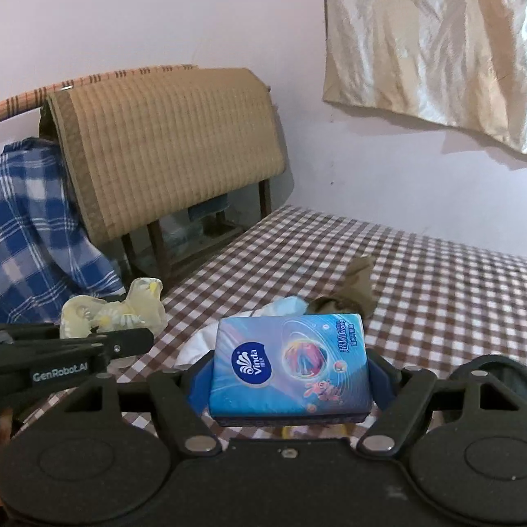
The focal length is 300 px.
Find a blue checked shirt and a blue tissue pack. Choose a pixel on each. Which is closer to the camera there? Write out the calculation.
Blue checked shirt: pixel (50, 264), depth ≈ 56.3 cm
Blue tissue pack: pixel (279, 371), depth ≈ 10.1 cm
Comparison: 10.1 < 56.3
Closer: blue tissue pack
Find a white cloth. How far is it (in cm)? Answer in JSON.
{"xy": [291, 306], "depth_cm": 37.6}
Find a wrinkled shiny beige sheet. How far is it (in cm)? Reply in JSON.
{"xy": [488, 70], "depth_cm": 62.1}
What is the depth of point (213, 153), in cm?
85.3
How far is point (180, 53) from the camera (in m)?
1.122
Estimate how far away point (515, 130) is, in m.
0.669
